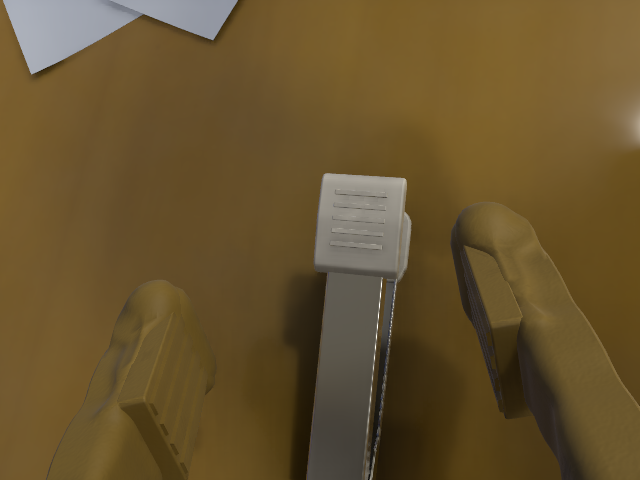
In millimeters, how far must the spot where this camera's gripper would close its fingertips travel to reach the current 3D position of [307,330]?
40

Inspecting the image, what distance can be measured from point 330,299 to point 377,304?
1.2 cm

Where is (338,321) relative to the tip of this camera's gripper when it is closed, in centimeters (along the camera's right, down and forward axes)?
(0.3, 0.6, 0.7)

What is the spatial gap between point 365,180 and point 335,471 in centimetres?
7.1

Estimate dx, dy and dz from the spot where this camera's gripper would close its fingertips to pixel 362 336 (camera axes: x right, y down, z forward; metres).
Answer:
(0.009, 0.010, 0.006)

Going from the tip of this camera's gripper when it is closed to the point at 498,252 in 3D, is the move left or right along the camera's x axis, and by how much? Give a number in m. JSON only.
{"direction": "right", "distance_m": 0.033}

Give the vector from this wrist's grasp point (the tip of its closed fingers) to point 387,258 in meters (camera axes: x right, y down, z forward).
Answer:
(0.015, -0.010, 0.004)

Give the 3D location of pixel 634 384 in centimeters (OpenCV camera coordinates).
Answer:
(8.3, 3.8, 15.2)

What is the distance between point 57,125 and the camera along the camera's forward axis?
212 millimetres

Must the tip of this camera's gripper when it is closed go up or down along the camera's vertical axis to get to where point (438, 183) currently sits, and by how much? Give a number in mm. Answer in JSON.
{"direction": "up", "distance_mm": 32}

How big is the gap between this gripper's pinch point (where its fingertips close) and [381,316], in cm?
1.7

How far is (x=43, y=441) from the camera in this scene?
0.583 feet

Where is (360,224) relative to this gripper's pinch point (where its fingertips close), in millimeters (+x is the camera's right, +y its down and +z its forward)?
(8, -18, 5)

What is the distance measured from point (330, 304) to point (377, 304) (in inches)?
0.46

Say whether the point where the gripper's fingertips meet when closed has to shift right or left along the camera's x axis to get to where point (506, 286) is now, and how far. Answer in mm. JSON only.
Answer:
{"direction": "right", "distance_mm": 32}

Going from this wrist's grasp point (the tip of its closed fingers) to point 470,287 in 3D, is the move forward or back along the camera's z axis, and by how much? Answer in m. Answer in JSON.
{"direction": "back", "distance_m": 0.024}

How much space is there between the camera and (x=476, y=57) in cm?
18.8

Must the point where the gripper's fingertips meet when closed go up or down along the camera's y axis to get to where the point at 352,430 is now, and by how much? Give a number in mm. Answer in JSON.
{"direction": "down", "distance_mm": 32}

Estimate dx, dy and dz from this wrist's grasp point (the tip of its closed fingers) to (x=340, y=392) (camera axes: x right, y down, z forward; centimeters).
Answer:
(0.3, 2.3, 0.6)

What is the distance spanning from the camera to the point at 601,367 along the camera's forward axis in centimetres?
8.2
